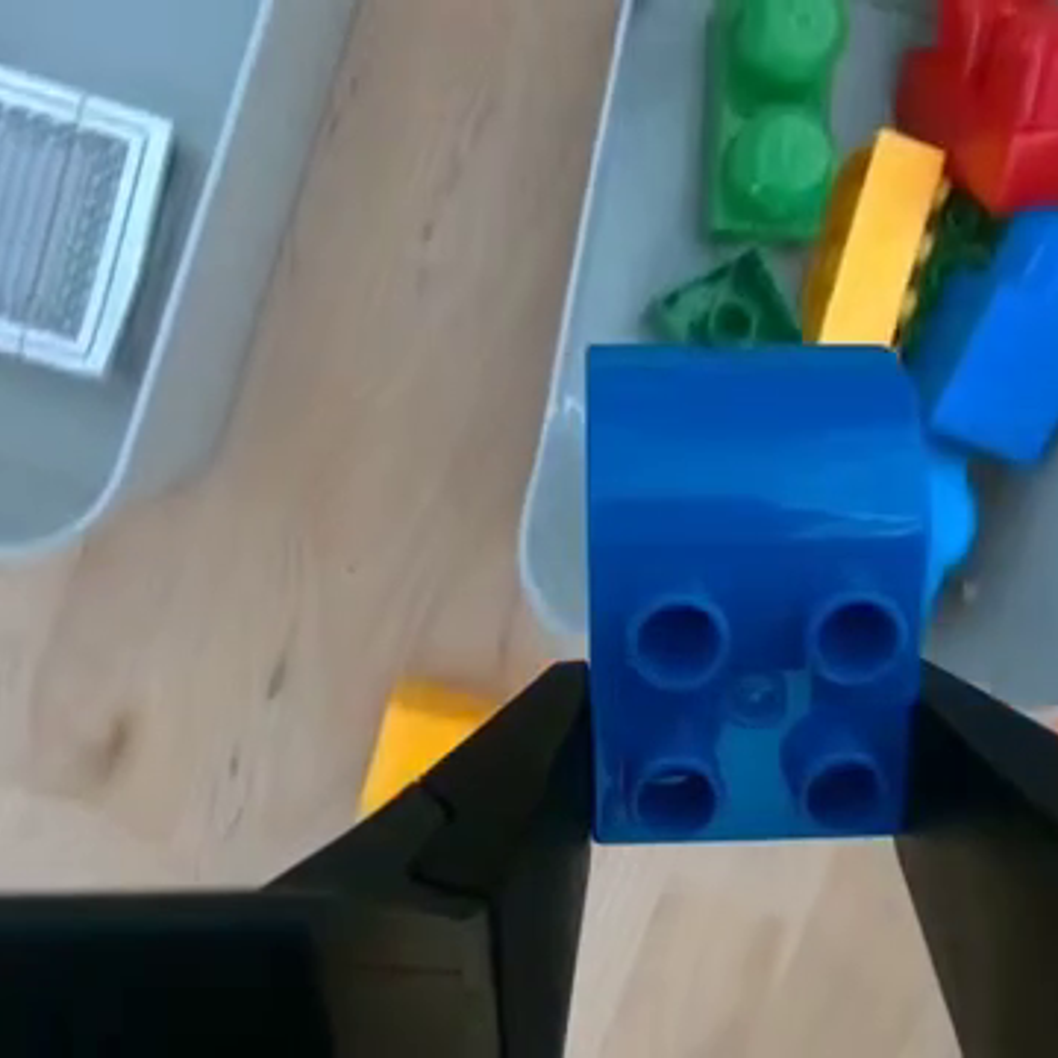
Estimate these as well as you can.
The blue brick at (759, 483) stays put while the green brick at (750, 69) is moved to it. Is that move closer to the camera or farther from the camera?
closer

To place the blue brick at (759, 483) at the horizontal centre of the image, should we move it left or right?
left

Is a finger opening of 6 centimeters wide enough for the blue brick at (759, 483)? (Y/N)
Y

